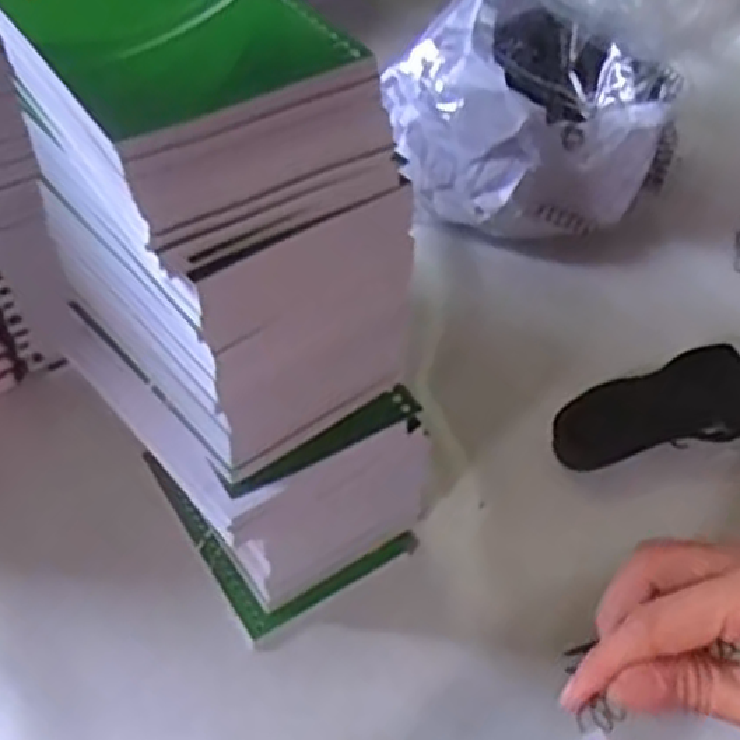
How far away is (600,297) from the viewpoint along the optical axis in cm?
56.8

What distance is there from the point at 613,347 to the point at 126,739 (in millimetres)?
303

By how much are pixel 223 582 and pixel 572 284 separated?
0.869 ft

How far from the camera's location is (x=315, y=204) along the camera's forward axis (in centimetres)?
30.1

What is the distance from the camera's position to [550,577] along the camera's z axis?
1.444 feet

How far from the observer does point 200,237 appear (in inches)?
11.27

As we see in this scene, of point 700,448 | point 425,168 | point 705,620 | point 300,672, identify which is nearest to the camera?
point 705,620

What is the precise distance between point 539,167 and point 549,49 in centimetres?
7.3

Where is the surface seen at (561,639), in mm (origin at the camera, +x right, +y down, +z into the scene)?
(80, 113, 416)

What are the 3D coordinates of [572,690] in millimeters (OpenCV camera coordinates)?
(68, 106, 330)

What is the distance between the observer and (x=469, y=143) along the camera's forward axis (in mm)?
589

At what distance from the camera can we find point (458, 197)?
601 millimetres

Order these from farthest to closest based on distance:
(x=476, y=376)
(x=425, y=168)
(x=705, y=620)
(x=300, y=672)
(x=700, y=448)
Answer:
(x=425, y=168), (x=476, y=376), (x=700, y=448), (x=300, y=672), (x=705, y=620)

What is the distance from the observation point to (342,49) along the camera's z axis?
0.287 metres

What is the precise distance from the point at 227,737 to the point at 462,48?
1.352 feet

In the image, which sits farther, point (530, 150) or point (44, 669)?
point (530, 150)

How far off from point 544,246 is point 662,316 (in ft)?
0.293

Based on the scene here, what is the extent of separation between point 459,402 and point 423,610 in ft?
0.410

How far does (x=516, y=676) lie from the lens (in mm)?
410

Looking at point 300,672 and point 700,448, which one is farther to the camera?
point 700,448

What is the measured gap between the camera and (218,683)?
16.80 inches

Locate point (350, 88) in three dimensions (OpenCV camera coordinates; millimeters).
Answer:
(-6, -81, 286)
